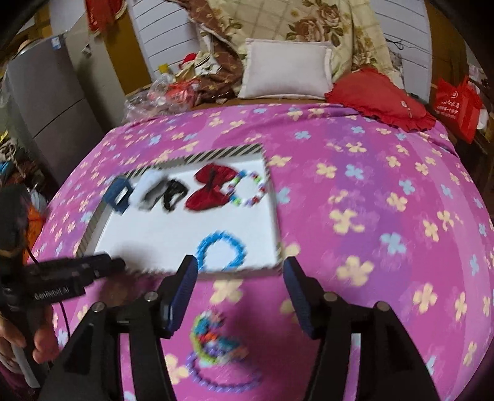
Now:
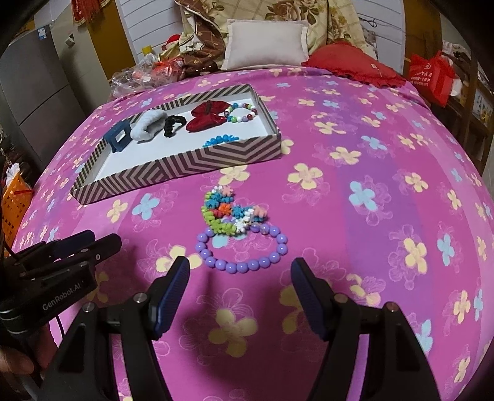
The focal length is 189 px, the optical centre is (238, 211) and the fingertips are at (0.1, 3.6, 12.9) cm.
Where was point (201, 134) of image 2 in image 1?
[200, 219]
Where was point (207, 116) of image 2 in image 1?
[208, 192]
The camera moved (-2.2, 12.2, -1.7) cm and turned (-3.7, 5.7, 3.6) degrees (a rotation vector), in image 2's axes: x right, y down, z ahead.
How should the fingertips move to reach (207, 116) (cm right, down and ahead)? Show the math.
Same point in image 1: (208, 192)
Lens distortion: too large to triangulate
Depth by eye: about 28.8 cm
Right of the camera: about -5.3 cm
Down from the camera: about -16.0 cm
From the fingertips = (right, down, depth) - fingertips = (-5.3, -16.0, 28.8) - (0.1, 3.6, 12.9) = (-5.4, -19.6, 15.9) cm
Between the fingers? no
